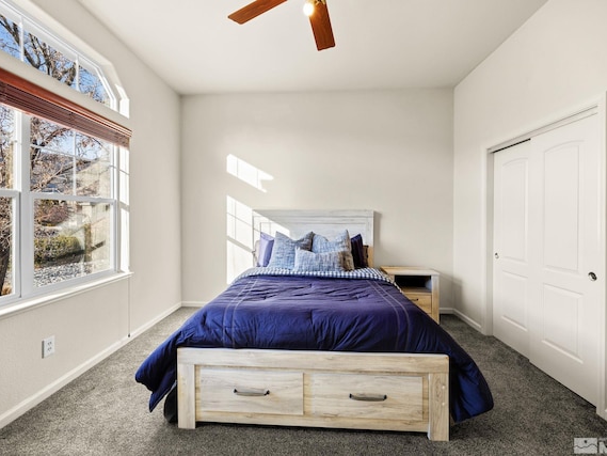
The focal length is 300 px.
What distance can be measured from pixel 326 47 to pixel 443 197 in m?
2.52

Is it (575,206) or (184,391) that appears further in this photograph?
(575,206)

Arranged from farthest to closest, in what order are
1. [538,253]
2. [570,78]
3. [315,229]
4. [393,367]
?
[315,229]
[538,253]
[570,78]
[393,367]

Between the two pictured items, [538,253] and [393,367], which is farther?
[538,253]

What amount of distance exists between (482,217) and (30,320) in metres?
3.94

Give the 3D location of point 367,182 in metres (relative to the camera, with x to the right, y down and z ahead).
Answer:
(0.82, -0.59, 3.89)

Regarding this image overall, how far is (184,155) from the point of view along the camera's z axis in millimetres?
4030

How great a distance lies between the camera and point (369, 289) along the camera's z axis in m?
2.33

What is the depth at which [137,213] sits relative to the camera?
3.05 metres

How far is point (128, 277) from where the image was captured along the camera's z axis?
9.43 feet

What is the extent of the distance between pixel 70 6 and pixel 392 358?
3.28 meters

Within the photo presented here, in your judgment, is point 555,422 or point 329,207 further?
point 329,207

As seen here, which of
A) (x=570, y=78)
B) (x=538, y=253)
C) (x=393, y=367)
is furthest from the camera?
(x=538, y=253)

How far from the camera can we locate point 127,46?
2878 mm

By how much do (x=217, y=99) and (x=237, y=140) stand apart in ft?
2.00

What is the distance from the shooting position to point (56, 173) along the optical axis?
2.18m

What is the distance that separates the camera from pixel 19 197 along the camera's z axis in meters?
1.89

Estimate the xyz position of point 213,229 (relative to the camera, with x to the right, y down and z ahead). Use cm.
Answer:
(-120, 1, 401)

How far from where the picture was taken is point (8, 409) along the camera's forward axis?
1744mm

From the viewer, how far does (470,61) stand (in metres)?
3.21

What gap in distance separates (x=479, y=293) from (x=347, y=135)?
2394mm

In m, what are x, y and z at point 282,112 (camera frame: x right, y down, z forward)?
(-0.28, -1.50, 3.92)

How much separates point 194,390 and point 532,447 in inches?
72.8
